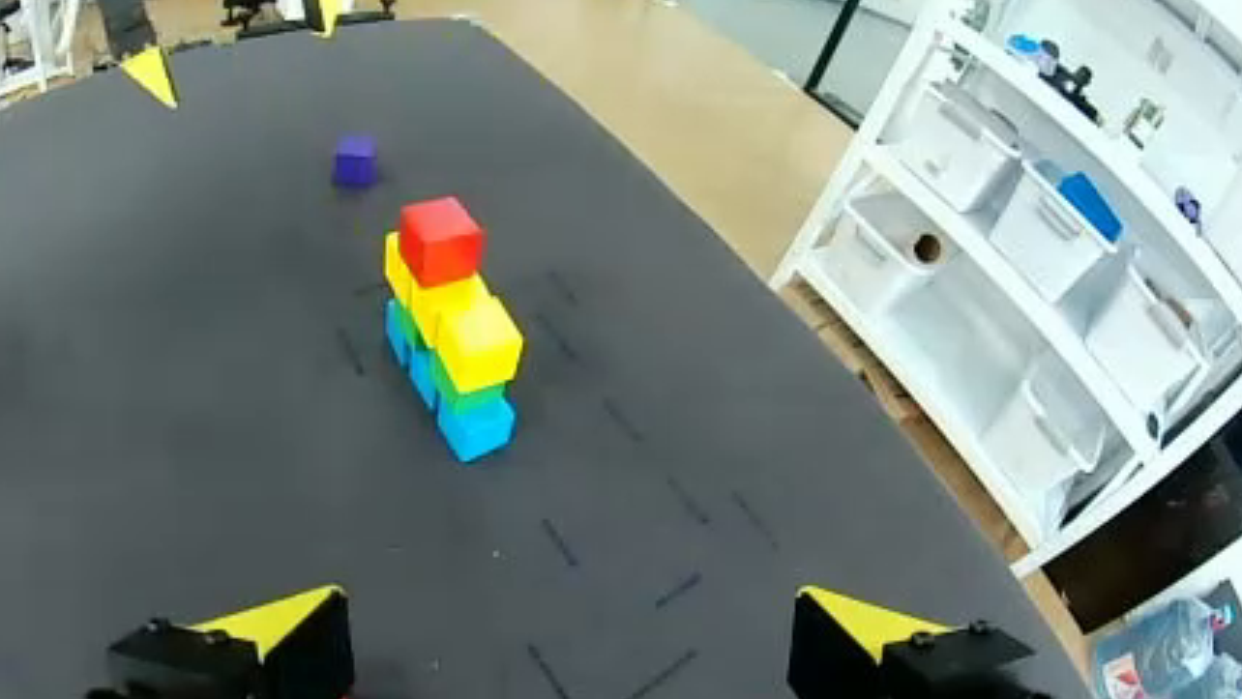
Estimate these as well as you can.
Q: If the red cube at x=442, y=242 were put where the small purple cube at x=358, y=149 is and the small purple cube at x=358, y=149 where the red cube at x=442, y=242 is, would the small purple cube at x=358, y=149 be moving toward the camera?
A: yes
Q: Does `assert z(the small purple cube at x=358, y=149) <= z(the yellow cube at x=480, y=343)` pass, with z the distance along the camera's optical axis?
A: no
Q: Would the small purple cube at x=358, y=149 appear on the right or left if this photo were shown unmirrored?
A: left
